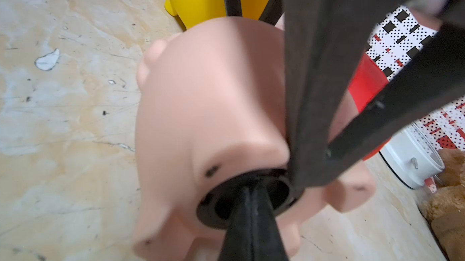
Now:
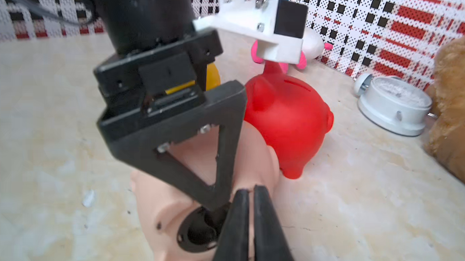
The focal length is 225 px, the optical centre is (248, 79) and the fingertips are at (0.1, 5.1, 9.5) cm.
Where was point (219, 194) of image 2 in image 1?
[327, 174]
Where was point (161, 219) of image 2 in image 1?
[225, 161]
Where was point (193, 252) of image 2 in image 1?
[204, 224]
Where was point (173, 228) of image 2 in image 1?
[217, 181]
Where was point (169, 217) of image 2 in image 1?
[238, 164]
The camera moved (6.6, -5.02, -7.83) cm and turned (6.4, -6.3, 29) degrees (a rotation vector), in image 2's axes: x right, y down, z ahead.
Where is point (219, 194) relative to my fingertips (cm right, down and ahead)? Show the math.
Same point in image 1: (327, 174)
Lens distortion: small
Corrected for the turn = (327, 174) rotated by (-6.4, 6.3, -29) degrees = (407, 147)
Disparity in x = 407 - 219 = 188 px
Pixels from centre = 407 - 248 = 159 px
Depth = (focal length · move right - pixels from centre · move ahead) / disparity = (225 · 6.6 - 159 · (-7.83)) / 188 = (1485 - (-1244.97)) / 188 = 2729.97 / 188 = 14.5 cm
Right of the camera ≈ -1.9 cm
Down from the camera ≈ 6.9 cm
Offset = (right, down, depth) - fingertips = (-1.9, 6.9, 14.5) - (0.1, 5.1, 9.5) = (-2.0, 1.8, 5.0) cm
Between the fingers? no
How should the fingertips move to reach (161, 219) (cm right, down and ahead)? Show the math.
Same point in image 1: (225, 161)
Lens distortion: small
Corrected for the turn = (225, 161) rotated by (-6.4, 6.3, -29) degrees = (300, 185)
Disparity in x = 300 - 161 = 139 px
Pixels from centre = 300 - 248 = 52 px
Depth = (focal length · move right - pixels from centre · move ahead) / disparity = (225 · 6.6 - 52 · (-7.83)) / 139 = (1485 - (-407.16)) / 139 = 1892.16 / 139 = 13.6 cm
Right of the camera ≈ -5.3 cm
Down from the camera ≈ 7.9 cm
Offset = (right, down, depth) - fingertips = (-5.3, 7.9, 13.6) - (0.1, 5.1, 9.5) = (-5.4, 2.8, 4.1) cm
Between the fingers? no
